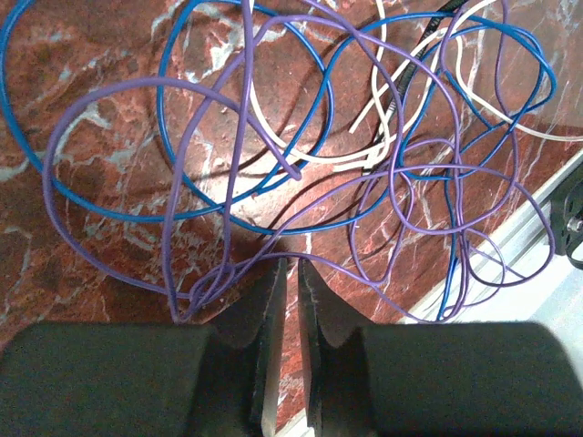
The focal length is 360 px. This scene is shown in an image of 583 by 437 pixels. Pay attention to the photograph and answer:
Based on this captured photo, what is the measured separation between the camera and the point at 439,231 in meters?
0.176

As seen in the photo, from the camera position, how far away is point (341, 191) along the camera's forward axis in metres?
0.156

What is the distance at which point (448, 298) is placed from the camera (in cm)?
23.5

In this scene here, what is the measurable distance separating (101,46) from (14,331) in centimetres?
8.6

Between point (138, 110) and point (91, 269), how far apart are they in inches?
2.01

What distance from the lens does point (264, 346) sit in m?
0.073

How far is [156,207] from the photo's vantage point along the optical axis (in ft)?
0.379

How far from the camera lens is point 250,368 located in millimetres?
52

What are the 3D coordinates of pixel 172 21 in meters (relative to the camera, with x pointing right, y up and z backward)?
(-0.034, 0.057, -0.101)

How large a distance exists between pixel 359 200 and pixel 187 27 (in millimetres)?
99

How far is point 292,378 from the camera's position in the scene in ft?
0.584

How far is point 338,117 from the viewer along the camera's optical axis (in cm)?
14.3

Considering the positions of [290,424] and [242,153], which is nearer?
[242,153]

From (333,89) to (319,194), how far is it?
0.138 feet

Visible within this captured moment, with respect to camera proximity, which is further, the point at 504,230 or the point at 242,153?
the point at 504,230

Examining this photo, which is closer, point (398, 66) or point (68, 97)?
point (68, 97)

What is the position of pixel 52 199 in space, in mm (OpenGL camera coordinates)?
(-66, 5, -97)
